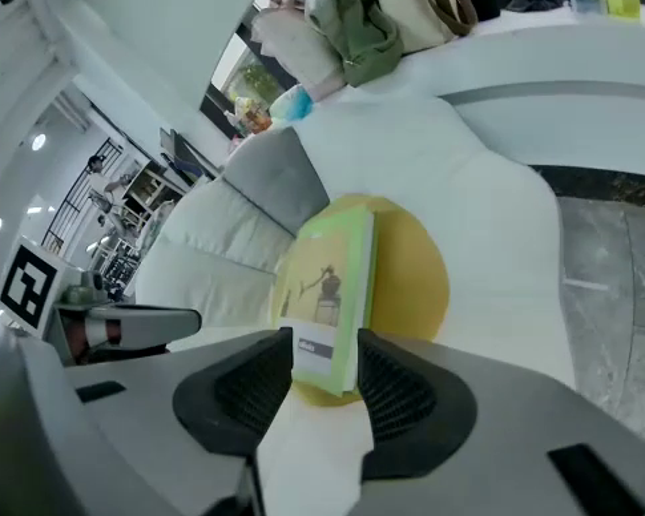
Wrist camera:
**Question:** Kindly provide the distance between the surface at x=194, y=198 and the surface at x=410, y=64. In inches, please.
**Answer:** roughly 24.1 inches

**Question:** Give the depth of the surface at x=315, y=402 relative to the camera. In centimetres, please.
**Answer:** roughly 25.9 centimetres

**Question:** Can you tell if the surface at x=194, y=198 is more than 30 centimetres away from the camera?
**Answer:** yes

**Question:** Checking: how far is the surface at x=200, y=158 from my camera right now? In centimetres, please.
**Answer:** roughly 118.5 centimetres

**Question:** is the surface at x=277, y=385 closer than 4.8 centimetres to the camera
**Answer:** no

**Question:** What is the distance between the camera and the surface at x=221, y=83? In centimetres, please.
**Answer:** roughly 106.2 centimetres

